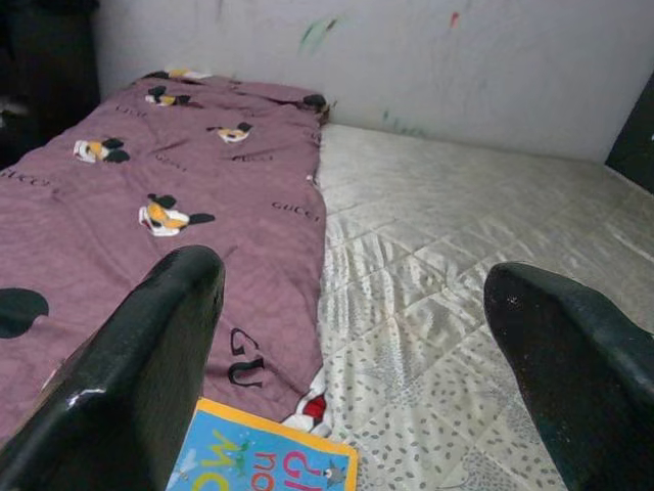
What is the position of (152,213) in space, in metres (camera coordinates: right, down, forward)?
(-0.309, -0.056, 0.729)

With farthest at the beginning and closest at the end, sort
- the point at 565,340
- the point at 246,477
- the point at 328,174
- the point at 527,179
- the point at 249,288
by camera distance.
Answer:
1. the point at 527,179
2. the point at 328,174
3. the point at 249,288
4. the point at 246,477
5. the point at 565,340

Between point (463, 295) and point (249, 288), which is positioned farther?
point (463, 295)

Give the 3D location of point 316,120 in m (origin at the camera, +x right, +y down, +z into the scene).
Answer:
(-0.038, -0.385, 1.278)

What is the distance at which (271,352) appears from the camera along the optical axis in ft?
1.61

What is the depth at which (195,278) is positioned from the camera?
0.274ft

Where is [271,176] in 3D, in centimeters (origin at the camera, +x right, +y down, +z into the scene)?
(-12.8, -15.3, 92.3)

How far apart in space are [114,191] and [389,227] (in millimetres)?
536

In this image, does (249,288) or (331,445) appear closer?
(331,445)

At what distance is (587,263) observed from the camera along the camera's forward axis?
0.88m

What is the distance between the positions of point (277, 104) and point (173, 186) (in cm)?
58.3

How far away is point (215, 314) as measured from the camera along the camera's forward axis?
9.8 cm

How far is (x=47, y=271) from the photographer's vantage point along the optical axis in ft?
1.86

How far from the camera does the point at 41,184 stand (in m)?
0.76

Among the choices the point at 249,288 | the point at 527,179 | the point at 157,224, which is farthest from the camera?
the point at 527,179

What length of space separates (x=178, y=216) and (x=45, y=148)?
40.0cm

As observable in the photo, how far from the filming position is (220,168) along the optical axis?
92.5cm

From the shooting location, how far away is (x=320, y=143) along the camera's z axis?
1.18m

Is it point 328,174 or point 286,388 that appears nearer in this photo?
point 286,388

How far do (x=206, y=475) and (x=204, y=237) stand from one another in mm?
405

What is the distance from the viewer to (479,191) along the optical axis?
3.686ft

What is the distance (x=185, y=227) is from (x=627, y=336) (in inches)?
27.97

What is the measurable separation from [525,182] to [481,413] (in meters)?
0.94
